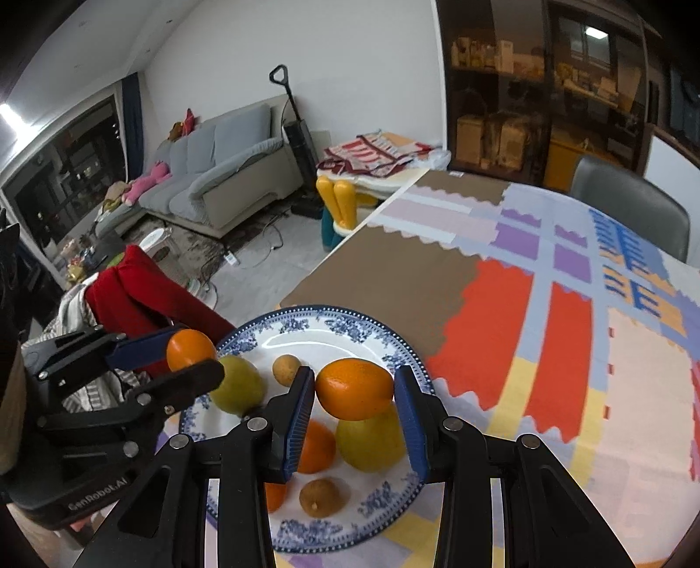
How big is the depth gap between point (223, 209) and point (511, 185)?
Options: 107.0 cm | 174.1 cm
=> 107.0 cm
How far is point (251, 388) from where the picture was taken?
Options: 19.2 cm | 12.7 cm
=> 19.2 cm
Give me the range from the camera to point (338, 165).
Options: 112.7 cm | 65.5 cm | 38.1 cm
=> 112.7 cm
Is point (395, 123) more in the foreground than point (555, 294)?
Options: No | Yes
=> No
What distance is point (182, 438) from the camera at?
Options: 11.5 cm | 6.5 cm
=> 6.5 cm
